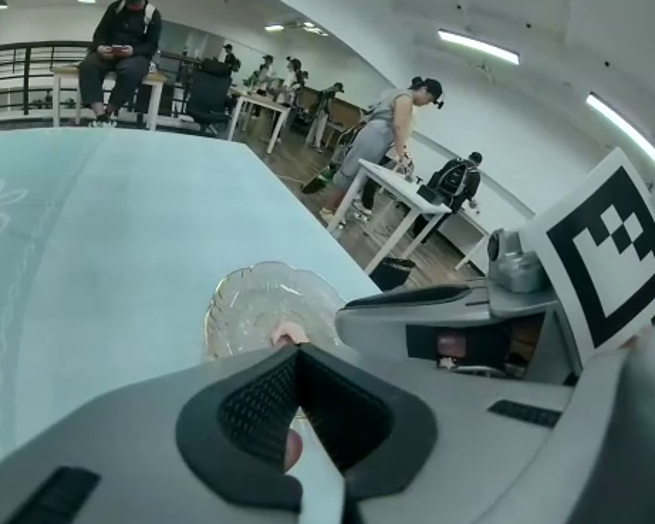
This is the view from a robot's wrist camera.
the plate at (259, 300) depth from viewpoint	21.5 centimeters.
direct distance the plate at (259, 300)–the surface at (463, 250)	420.9 centimeters.
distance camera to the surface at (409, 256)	242.4 centimeters.
